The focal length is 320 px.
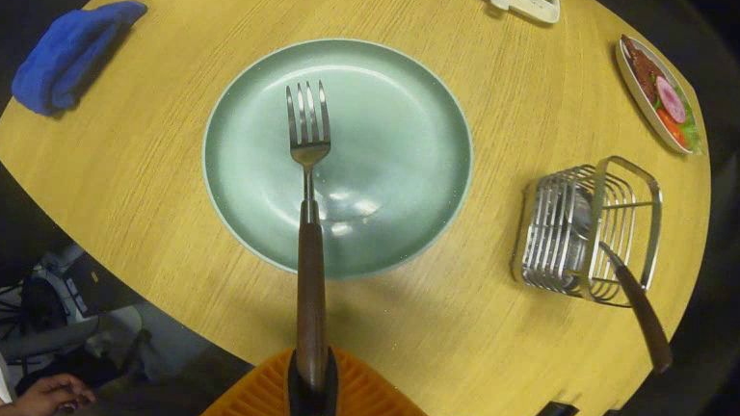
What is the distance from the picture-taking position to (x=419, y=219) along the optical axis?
0.240 m

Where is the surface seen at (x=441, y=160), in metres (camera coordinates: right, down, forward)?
(0.058, -0.044, 0.246)

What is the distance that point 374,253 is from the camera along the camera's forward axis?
0.773 feet

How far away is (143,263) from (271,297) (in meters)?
0.133

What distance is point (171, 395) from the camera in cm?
32.9

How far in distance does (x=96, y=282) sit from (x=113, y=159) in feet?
2.347

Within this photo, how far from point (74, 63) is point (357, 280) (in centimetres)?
41.0

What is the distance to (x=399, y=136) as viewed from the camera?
0.254 metres

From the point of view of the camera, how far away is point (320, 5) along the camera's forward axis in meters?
0.278

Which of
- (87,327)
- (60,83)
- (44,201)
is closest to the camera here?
(60,83)

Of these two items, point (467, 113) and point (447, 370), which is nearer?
point (447, 370)

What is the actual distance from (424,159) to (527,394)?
276 millimetres

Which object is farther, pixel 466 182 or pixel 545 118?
pixel 545 118

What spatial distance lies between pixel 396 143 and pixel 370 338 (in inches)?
7.13

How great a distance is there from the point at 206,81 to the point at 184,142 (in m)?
0.077

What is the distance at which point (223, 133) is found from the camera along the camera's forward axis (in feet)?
0.767

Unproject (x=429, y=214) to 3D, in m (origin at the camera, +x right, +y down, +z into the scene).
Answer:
(0.046, 0.005, 0.239)

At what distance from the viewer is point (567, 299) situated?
0.245m

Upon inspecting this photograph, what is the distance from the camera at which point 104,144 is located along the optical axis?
0.247 metres

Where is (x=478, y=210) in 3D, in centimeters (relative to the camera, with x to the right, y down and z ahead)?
(9.1, 0.1, 25.3)

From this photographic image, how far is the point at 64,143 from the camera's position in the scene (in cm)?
24.3

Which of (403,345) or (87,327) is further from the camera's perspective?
(87,327)

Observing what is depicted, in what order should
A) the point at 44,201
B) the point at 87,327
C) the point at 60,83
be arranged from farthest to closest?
the point at 87,327 > the point at 44,201 > the point at 60,83
